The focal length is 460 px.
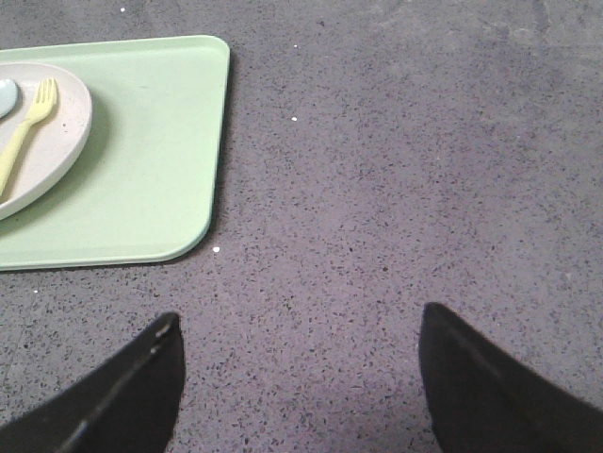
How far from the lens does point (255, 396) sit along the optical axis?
0.265m

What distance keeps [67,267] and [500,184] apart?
31.7 centimetres

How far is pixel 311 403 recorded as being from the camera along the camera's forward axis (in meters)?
0.260

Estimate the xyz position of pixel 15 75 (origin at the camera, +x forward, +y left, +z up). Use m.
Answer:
(0.444, 0.268, 0.133)

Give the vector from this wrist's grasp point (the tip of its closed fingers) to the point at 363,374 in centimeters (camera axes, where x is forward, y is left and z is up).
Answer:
(15.2, -3.4, -5.9)

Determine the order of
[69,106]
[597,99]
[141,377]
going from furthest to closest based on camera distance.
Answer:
[69,106] > [597,99] > [141,377]

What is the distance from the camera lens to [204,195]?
0.355 m

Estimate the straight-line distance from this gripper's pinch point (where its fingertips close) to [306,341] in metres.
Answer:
0.172

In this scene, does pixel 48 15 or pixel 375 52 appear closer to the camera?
pixel 375 52

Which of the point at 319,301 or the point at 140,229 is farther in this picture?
the point at 140,229

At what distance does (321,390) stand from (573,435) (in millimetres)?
215

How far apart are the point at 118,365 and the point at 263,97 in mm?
366

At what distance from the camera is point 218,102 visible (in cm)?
42.2

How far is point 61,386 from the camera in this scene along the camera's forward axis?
276mm

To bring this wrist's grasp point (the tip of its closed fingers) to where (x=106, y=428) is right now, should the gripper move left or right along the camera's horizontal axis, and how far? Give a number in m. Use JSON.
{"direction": "left", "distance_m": 0.032}

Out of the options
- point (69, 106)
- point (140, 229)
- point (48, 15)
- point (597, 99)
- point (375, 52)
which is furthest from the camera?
point (48, 15)

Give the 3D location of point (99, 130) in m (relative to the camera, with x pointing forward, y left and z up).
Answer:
(0.412, 0.176, 0.075)

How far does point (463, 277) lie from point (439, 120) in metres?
0.150

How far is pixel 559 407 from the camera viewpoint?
70 mm

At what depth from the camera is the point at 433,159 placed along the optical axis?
0.365m

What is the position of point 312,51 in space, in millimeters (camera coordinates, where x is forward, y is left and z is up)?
(465, -14, 163)

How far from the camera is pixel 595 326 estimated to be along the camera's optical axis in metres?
0.275

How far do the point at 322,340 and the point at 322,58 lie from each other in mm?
289

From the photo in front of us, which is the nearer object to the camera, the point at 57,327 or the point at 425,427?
the point at 425,427

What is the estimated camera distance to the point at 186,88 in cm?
43.8

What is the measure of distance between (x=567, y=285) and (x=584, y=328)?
29 millimetres

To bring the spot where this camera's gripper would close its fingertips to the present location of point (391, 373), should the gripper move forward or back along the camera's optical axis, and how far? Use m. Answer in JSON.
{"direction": "forward", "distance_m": 0.151}
